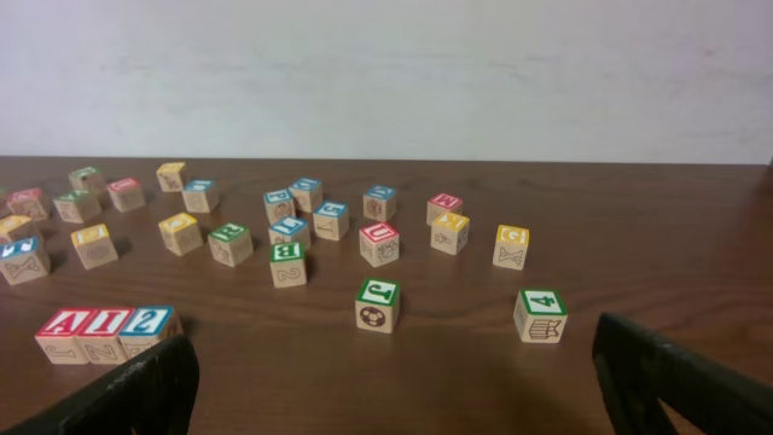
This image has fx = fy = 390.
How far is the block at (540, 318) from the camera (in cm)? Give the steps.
Real span ≈ 4.0 cm
Edge pixels: (540, 290), (540, 342)
Apparent span = 342 − 290 = 52 px
Distance = focal length × real span ÷ apparent span = 390 × 4.0 ÷ 52 = 30.0 cm
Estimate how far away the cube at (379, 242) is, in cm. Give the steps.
Real span ≈ 4.1 cm
Edge pixels: (379, 224), (379, 265)
Apparent span = 265 − 224 = 41 px
Distance = focal length × real span ÷ apparent span = 390 × 4.1 ÷ 41 = 39.0 cm
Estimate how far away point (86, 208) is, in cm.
46.8
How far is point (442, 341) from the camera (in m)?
0.312
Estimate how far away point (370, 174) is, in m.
0.583
